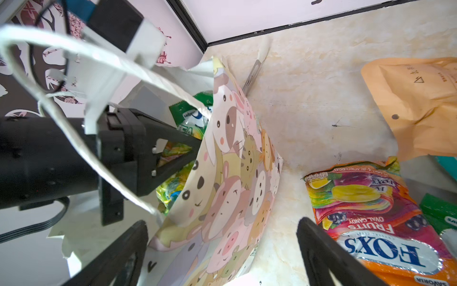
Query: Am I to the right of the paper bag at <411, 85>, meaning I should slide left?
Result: no
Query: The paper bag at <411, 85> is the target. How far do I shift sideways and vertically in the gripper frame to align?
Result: right by 25.7 cm, then up by 4.7 cm
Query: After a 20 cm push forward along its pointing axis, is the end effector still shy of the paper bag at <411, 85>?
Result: no
